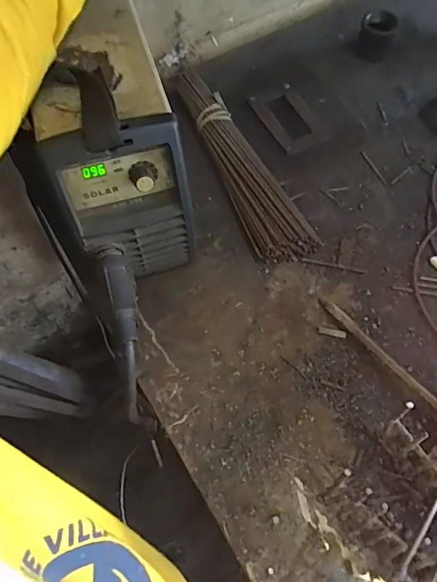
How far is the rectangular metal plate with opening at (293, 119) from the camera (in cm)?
72.3
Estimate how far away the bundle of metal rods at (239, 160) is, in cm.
67.8
